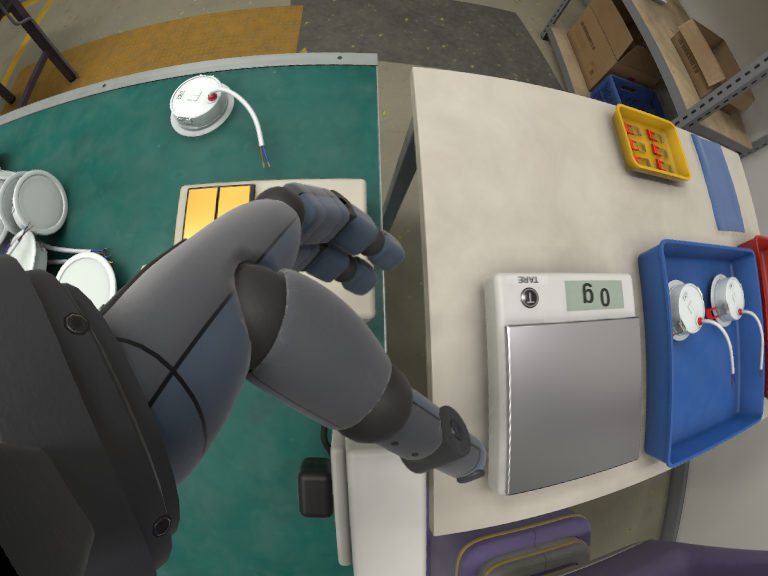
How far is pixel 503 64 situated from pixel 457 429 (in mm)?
1711

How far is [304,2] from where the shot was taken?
4.321 feet

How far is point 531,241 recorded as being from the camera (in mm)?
425

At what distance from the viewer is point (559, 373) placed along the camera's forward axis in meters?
0.349

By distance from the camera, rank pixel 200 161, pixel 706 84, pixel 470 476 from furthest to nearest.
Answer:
pixel 706 84, pixel 200 161, pixel 470 476

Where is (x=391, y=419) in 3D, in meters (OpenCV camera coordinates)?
(0.002, 0.032, 0.086)

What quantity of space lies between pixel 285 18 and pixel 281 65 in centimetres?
127.0

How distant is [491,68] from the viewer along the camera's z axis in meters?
1.359

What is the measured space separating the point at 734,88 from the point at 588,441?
0.987 meters

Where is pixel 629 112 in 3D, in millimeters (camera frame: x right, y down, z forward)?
(400, -286, 463)

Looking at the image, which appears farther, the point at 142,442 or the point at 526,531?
the point at 526,531

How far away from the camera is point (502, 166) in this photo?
43.6 cm

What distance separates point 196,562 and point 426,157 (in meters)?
0.570

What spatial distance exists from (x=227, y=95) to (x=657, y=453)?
2.438 ft

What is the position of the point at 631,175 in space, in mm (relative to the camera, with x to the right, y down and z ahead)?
(384, -175, 467)

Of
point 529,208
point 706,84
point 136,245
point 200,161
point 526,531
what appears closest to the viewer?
point 136,245

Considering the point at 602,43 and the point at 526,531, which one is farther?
the point at 602,43

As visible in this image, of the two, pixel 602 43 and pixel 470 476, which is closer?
pixel 470 476

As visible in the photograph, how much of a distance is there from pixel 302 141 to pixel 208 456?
377 mm

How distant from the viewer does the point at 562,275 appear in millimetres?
375

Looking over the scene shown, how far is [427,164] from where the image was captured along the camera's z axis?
42.4 centimetres

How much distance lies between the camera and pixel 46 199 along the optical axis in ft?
1.064

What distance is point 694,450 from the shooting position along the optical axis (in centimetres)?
36.0
